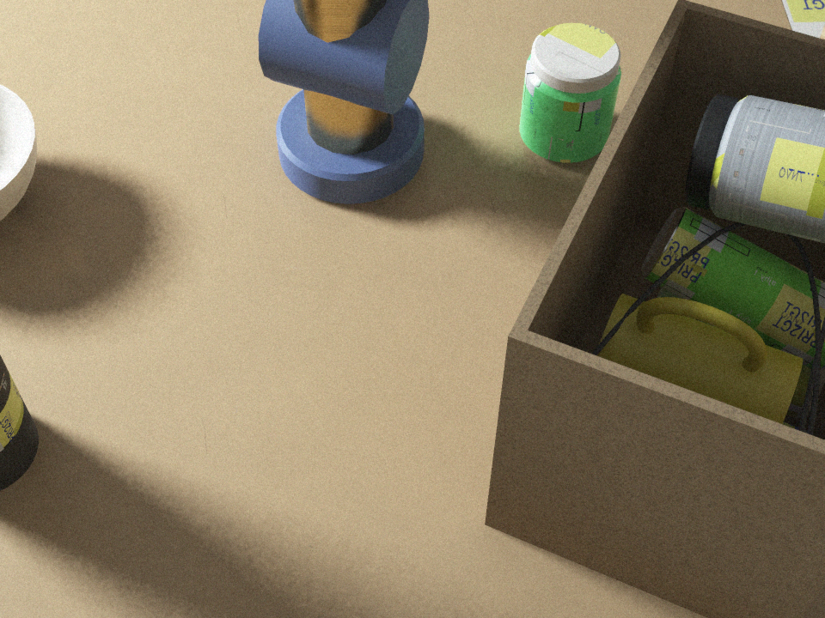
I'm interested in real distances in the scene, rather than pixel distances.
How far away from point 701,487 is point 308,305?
363 millimetres

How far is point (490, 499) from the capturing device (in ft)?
2.43

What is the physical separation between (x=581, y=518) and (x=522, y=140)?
384mm

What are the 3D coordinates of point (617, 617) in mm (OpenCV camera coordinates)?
(131, 197, 734)

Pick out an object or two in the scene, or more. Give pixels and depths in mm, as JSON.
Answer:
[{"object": "jar", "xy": [570, 92], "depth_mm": 904}]

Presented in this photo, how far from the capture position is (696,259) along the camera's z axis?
2.389 feet

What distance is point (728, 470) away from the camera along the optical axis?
0.60 meters

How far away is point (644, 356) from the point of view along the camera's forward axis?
68.0cm

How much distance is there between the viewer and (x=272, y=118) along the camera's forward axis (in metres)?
1.00

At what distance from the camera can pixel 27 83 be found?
3.363ft

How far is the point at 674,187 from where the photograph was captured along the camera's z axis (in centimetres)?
87.5

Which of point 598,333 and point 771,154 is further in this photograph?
point 598,333

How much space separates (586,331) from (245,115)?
0.36 metres

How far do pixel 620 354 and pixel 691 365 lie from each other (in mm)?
42

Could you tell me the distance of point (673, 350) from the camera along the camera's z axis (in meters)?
0.68

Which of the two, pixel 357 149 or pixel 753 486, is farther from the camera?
pixel 357 149

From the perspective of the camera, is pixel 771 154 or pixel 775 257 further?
pixel 775 257

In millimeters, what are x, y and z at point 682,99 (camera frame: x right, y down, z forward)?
(190, -148, 808)
